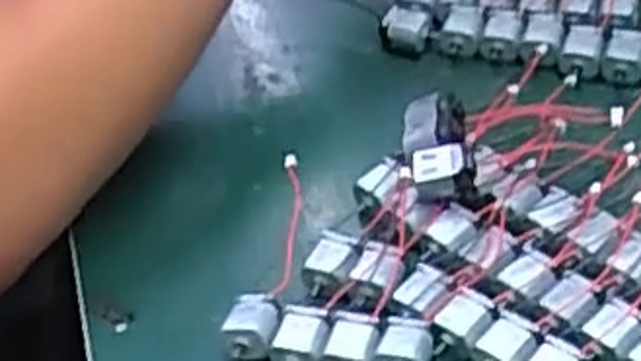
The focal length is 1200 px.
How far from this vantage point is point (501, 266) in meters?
0.449

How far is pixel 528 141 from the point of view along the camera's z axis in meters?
0.484

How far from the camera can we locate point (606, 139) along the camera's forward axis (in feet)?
1.566

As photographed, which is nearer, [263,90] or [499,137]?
[499,137]

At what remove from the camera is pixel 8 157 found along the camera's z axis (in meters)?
0.465

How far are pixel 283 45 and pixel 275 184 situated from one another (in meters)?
0.112

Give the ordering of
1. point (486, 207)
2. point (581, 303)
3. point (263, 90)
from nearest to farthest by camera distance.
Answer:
point (581, 303) < point (486, 207) < point (263, 90)

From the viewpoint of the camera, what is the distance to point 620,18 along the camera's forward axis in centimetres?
54.9

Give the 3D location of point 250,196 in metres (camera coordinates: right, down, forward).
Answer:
(-0.030, 0.007, 0.522)

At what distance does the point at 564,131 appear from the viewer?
18.99 inches

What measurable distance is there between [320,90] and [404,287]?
0.165 metres

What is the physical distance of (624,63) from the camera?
535 mm

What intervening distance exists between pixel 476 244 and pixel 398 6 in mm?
162

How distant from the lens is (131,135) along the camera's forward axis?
510 millimetres

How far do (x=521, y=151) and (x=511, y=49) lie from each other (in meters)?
0.088

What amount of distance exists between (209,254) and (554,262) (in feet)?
0.477

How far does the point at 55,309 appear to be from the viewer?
2.021 ft

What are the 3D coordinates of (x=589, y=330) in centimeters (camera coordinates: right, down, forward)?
(9.5, 5.3, 41.9)

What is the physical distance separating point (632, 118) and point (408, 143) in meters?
0.091

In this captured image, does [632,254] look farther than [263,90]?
No

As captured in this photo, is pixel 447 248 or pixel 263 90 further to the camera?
pixel 263 90

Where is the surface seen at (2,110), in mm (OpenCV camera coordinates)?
(-119, -26, 459)

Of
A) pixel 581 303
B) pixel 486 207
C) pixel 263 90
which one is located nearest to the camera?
pixel 581 303
